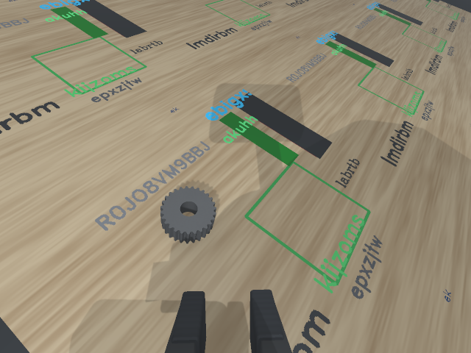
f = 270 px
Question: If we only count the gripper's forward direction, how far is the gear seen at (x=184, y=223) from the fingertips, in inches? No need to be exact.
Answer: 2

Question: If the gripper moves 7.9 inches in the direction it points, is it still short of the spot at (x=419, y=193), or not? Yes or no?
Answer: No

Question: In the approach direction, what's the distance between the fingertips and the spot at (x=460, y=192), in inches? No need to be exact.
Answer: 5

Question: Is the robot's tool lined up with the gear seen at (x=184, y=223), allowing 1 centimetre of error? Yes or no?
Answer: No

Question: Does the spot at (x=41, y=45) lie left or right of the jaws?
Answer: left

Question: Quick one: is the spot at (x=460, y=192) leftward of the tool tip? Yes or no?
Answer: No

